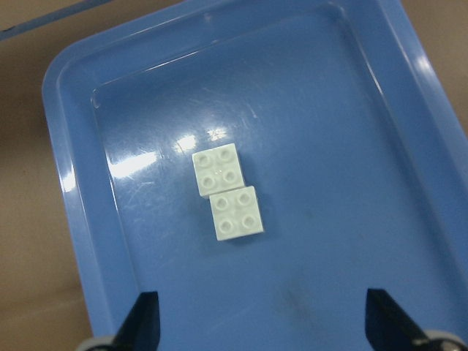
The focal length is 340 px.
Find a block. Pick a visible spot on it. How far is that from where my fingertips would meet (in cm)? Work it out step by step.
Where the fingertips would meet: pixel (261, 300), depth: about 16.0 cm
Block: pixel (235, 208), depth: about 22.6 cm
Forward = object depth - fingertip depth = 22.6 - 16.0 = 6.6 cm
Right of the fingertips: about -1.3 cm
Down from the fingertips: about -3.7 cm
Distance = sqrt(forward^2 + right^2 + down^2) = sqrt(6.6^2 + (-1.3)^2 + (-3.7)^2) = 7.7 cm
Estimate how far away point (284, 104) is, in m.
0.258
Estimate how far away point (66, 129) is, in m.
0.244
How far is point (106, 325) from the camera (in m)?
0.216
